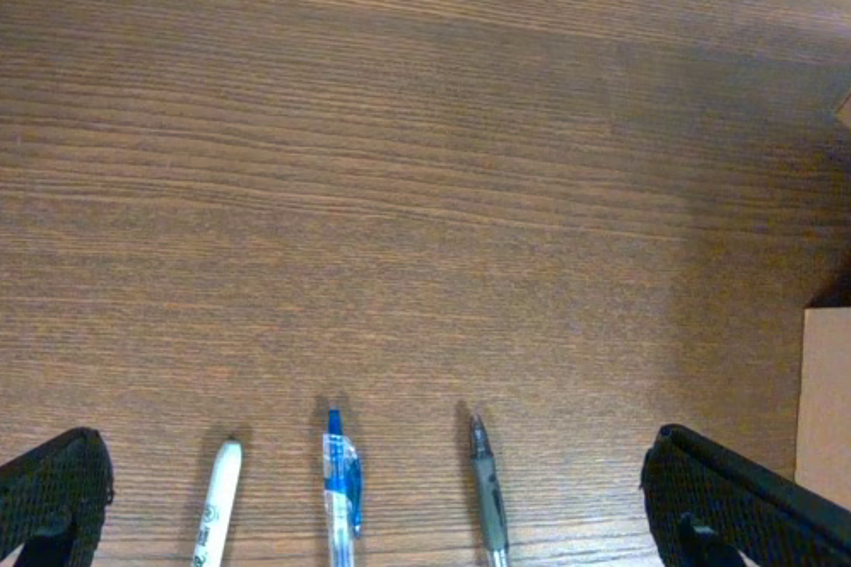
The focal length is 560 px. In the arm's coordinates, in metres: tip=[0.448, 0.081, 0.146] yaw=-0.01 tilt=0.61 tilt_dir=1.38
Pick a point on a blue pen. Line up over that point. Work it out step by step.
Blue pen: at (340, 456)
Where the gripper would land: (339, 385)
Gap right in the image ≈ 0.001 m
Gap up in the image ≈ -0.030 m
Image right, in the arm's axes = (cos(yaw), sin(yaw)) = (cos(-0.01), sin(-0.01)) = (1.000, -0.010)
Image up, in the arm's axes = (-sin(yaw), cos(yaw)) = (0.010, 1.000)
Move = gap right × image right + gap up × image up = 0.001 × (1.000, -0.010) + (-0.030) × (0.010, 1.000) = (0.001, -0.030) m
New position = tip + move = (0.448, 0.081) + (0.001, -0.030) = (0.449, 0.051) m
Distance to move = √(0.001² + (-0.030)²) = 0.030 m
Lined up already (within 0.02 m)? 0.030 ≥ 0.02, so no
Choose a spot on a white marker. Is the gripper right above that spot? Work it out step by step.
White marker: at (226, 463)
Where the gripper would land: (339, 385)
Gap right in the image ≈ -0.047 m
Gap up in the image ≈ -0.032 m
Image right, in the arm's axes = (cos(yaw), sin(yaw)) = (cos(-0.01), sin(-0.01)) = (1.000, -0.010)
Image up, in the arm's axes = (-sin(yaw), cos(yaw)) = (0.010, 1.000)
Move = gap right × image right + gap up × image up = -0.047 × (1.000, -0.010) + (-0.032) × (0.010, 1.000) = (-0.047, -0.032) m
New position = tip + move = (0.448, 0.081) + (-0.047, -0.032) = (0.401, 0.049) m
Distance to move = √((-0.047)² + (-0.032)²) = 0.057 m
Lined up (within 0.02 m)? 0.057 ≥ 0.02, so no
